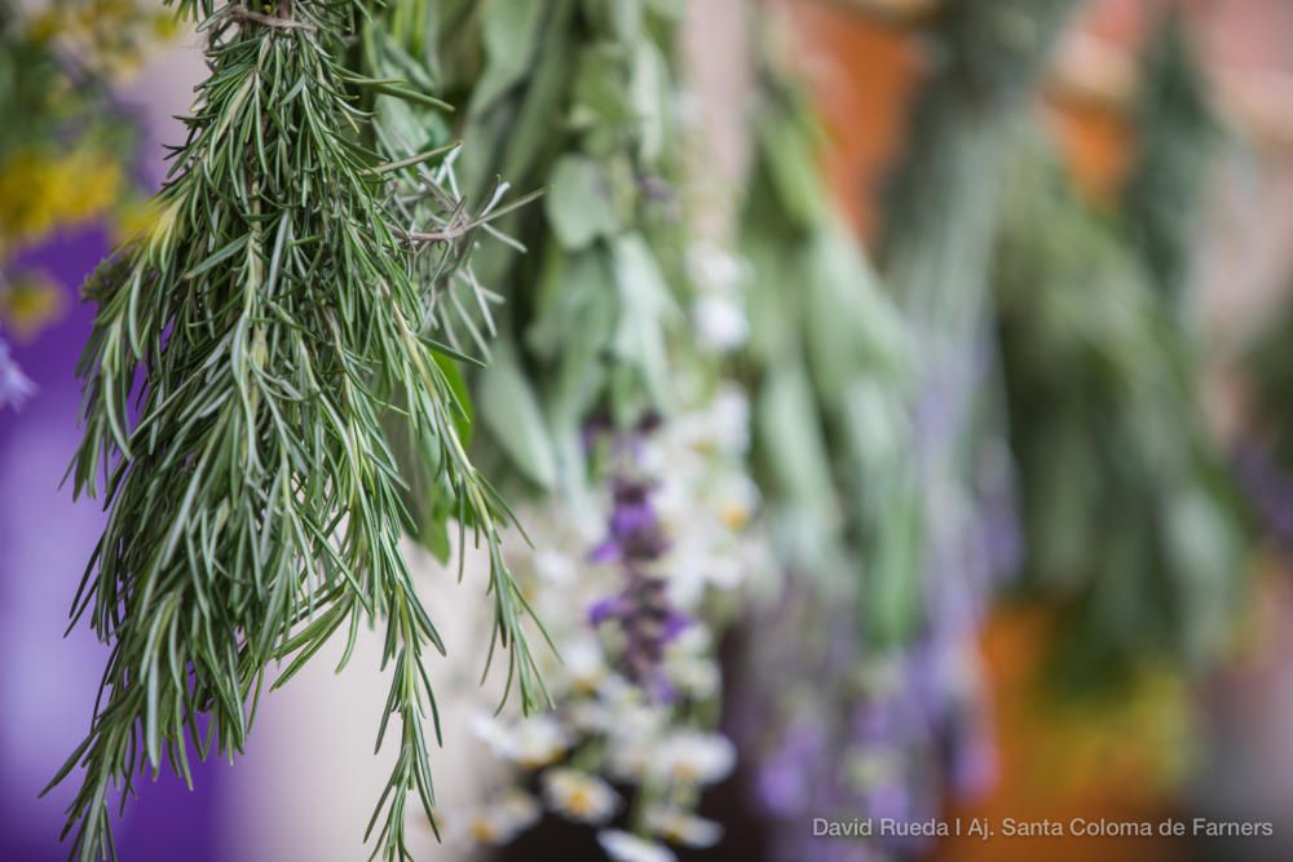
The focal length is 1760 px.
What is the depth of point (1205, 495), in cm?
95.7
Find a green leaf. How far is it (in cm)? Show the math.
Location: (516, 418)
Edge pixels: (494, 352), (546, 490)
Apparent span = √((546 − 494)² + (490 − 352)²) = 147 px
True span ≈ 4.4 cm
Depth = focal length × true span / apparent span = 1760 × 4.4 / 147 = 52.7 cm
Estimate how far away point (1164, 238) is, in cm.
99.6
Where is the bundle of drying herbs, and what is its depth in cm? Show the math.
Location: (1111, 443)
Edge pixels: (1037, 141), (1161, 661)
Apparent span = √((1161 − 1037)² + (661 − 141)²) = 535 px
True span ≈ 27.9 cm
Depth = focal length × true span / apparent span = 1760 × 27.9 / 535 = 91.8 cm
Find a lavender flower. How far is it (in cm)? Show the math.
Location: (638, 579)
Edge pixels: (625, 434), (651, 693)
Apparent span = √((651 − 625)² + (693 − 434)²) = 260 px
True span ≈ 8.2 cm
Depth = focal length × true span / apparent span = 1760 × 8.2 / 260 = 55.5 cm
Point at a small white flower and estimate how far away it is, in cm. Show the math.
Location: (523, 739)
Edge pixels: (472, 732), (569, 745)
Apparent span = √((569 − 472)² + (745 − 732)²) = 98 px
True span ≈ 3.0 cm
Depth = focal length × true span / apparent span = 1760 × 3.0 / 98 = 53.9 cm
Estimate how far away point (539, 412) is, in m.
0.54
